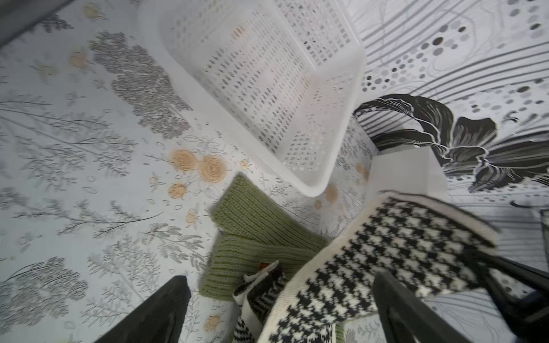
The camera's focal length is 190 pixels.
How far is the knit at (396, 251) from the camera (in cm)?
24.9
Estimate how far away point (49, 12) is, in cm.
19.8
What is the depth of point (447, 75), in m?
0.411
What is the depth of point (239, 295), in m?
0.262
